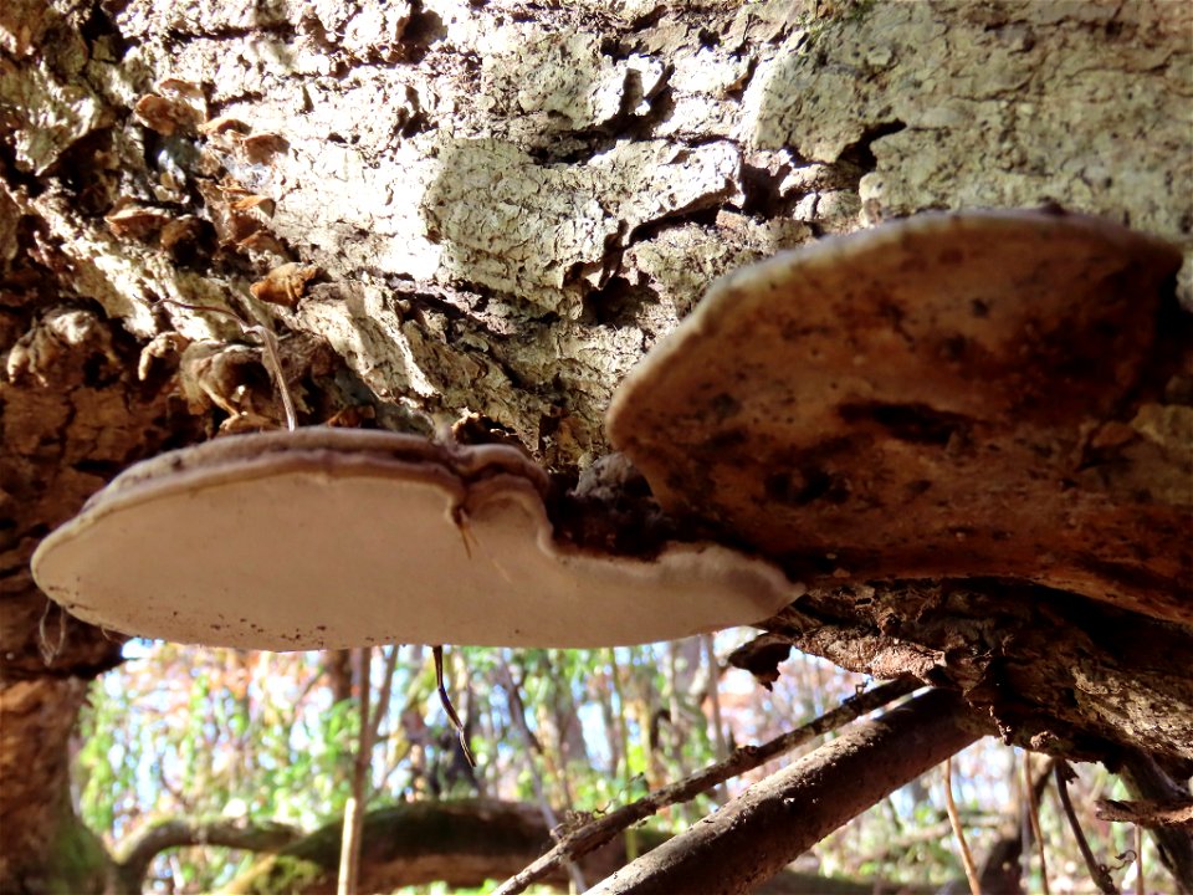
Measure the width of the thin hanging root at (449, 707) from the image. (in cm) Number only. 0.2
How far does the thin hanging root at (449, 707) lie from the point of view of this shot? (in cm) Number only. 43.3
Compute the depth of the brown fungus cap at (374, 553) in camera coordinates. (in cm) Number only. 32.4
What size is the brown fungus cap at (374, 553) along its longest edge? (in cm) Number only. 17.6
